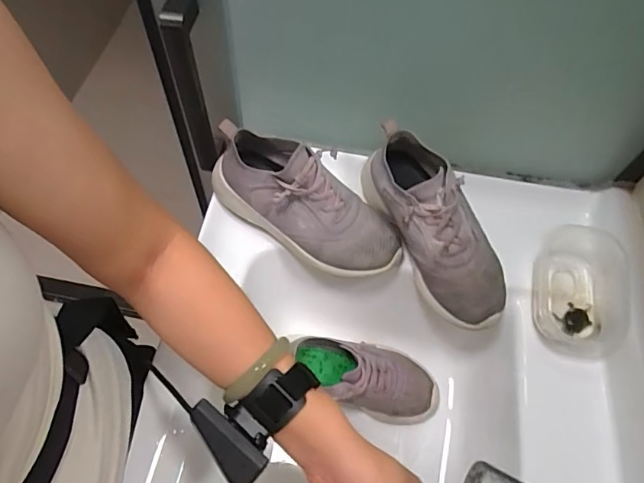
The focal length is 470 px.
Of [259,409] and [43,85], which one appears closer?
[43,85]

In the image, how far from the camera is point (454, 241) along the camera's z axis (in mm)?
496

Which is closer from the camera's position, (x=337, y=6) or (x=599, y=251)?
(x=337, y=6)

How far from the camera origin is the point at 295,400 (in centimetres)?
34.5

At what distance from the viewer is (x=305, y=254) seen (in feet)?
1.700

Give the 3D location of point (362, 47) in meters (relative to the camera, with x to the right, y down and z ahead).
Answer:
(0.048, -0.229, 0.557)

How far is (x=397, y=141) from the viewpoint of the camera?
0.524m

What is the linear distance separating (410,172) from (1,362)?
45.2cm

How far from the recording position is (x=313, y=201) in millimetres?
494

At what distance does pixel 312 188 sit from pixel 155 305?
0.689 feet

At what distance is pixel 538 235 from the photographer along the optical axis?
0.632m

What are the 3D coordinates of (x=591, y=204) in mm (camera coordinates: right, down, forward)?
(329, -45, 587)

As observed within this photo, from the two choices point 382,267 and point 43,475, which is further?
point 382,267

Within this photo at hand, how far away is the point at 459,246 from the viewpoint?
496mm

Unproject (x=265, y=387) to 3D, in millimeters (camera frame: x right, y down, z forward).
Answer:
(-42, 108, 345)

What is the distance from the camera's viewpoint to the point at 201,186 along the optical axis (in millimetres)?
739

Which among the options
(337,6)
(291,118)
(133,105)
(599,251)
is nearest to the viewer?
(337,6)

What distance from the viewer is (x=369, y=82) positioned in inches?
24.78

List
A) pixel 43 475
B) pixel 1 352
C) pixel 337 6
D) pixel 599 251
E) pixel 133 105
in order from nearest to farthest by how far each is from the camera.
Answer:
1. pixel 1 352
2. pixel 43 475
3. pixel 337 6
4. pixel 599 251
5. pixel 133 105

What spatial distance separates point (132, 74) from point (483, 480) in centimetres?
55.4

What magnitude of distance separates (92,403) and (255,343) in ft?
0.448

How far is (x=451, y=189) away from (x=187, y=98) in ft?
1.063

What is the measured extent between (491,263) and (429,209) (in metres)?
0.097
